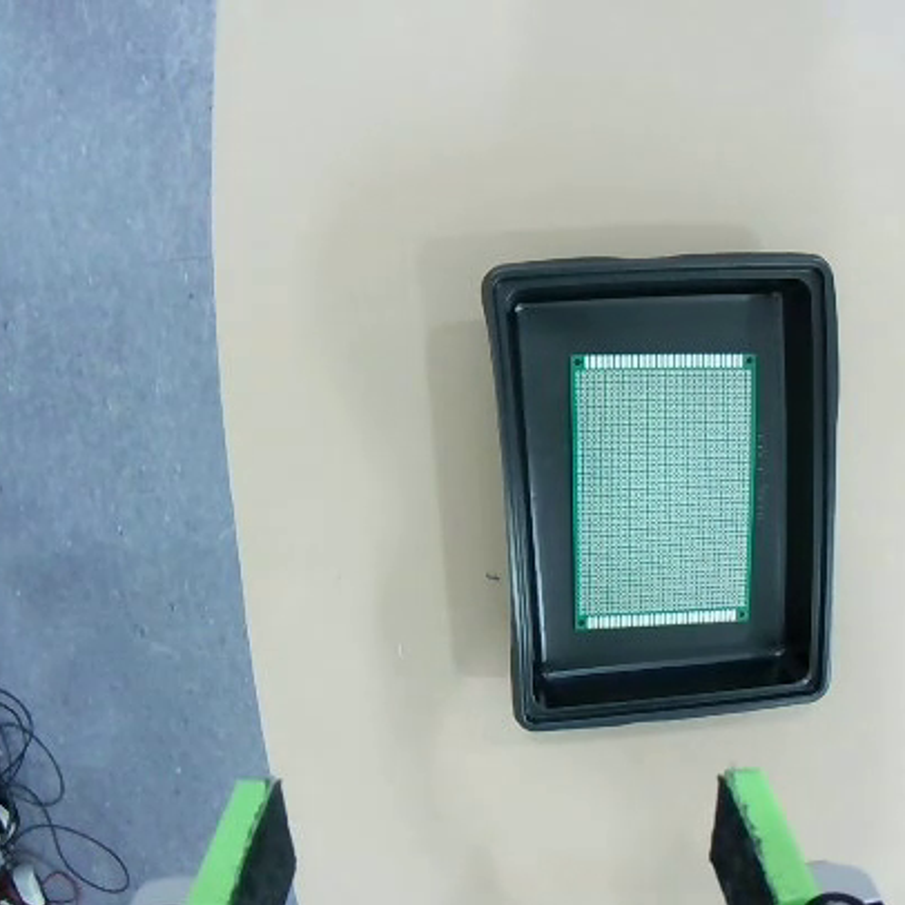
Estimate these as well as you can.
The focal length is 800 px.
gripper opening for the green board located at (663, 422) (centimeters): 7.9
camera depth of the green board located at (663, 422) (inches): 13.0
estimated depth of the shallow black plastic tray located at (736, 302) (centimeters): 31.5
